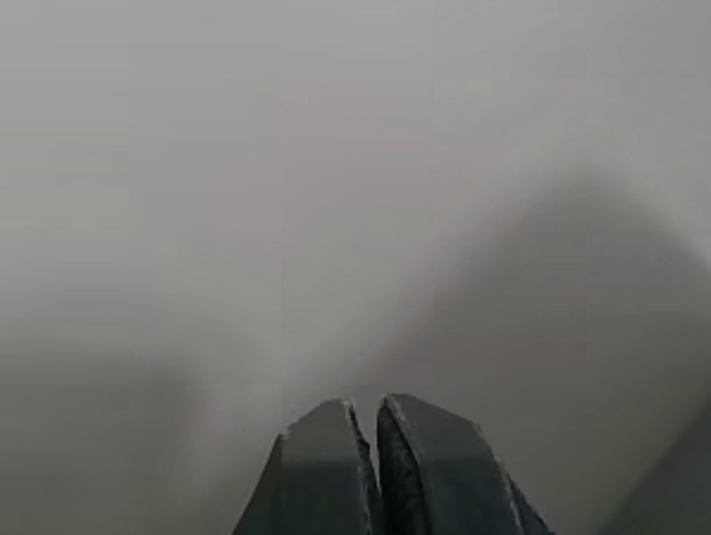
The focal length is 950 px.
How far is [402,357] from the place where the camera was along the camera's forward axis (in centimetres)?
12.5

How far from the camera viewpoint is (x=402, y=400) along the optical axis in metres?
0.090

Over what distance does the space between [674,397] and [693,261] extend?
0.024 meters

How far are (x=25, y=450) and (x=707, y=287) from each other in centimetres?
10.9

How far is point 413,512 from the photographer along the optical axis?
72mm

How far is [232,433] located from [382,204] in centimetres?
3.9

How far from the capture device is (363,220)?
0.423 ft

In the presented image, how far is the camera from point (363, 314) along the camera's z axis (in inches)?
4.90

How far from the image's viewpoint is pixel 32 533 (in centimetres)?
9.6

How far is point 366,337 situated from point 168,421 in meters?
0.029

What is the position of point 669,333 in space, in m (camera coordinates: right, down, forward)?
(0.048, 0.010, 0.148)

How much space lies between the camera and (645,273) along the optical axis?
0.150 m

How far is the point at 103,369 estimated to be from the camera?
0.106m

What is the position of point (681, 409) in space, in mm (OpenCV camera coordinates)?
(49, 21, 144)

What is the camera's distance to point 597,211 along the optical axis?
0.149 meters

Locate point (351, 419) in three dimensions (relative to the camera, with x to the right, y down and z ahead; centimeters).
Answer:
(0.0, 1.5, 9.0)
